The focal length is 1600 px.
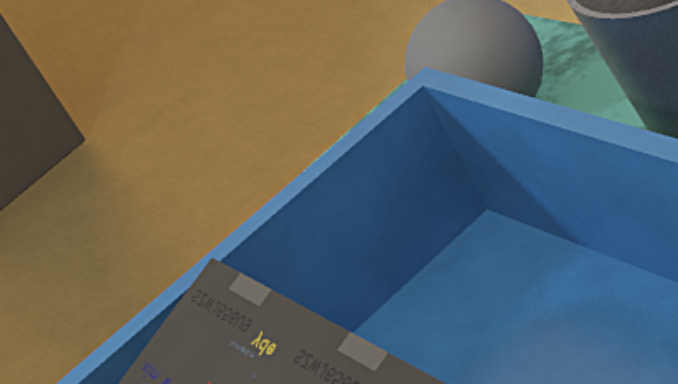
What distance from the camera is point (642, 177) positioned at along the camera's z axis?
59.1 cm

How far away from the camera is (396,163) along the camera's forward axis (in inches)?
27.15

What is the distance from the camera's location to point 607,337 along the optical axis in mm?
621

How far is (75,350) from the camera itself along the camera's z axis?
2246 millimetres

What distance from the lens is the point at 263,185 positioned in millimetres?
2365

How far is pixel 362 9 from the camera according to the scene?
105.11 inches
